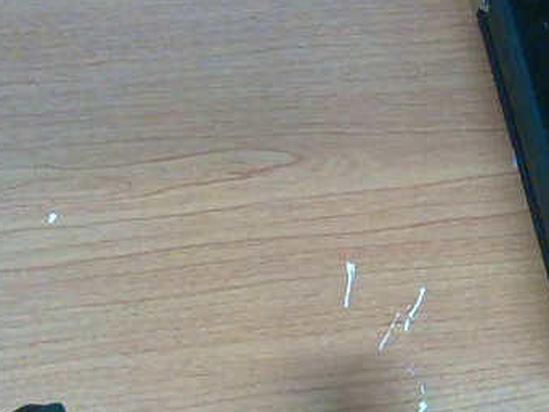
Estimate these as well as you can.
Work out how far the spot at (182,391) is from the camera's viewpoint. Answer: 263 mm
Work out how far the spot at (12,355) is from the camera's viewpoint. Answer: 270 mm
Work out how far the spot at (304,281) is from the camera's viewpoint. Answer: 267 mm
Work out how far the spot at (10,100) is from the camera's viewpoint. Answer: 291 mm
